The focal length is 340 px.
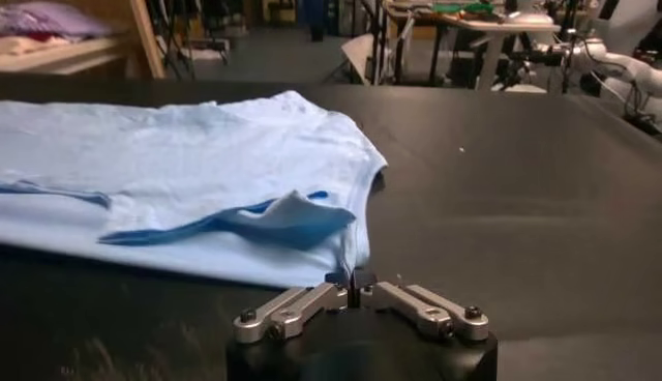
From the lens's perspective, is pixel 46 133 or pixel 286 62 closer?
pixel 46 133

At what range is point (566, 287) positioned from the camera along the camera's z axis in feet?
0.75

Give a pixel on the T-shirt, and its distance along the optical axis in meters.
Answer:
(208, 166), 0.346 meters

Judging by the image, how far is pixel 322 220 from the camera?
0.25m

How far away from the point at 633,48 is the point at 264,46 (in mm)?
4635

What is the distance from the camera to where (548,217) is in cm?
29.1

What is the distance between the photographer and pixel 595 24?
4.650 feet

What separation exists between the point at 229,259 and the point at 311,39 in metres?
5.85

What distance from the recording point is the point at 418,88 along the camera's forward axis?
58.8cm

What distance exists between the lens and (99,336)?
198 mm

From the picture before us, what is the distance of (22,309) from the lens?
215 millimetres

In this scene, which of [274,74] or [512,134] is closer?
[512,134]

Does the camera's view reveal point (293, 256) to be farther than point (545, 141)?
No

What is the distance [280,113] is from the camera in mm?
478

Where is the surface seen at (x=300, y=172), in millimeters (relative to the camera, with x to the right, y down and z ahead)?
(-31, -23, 328)

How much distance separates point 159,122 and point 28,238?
0.23m

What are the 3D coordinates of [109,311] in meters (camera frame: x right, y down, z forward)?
(-0.142, 0.073, 0.214)

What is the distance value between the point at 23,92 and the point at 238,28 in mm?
5591
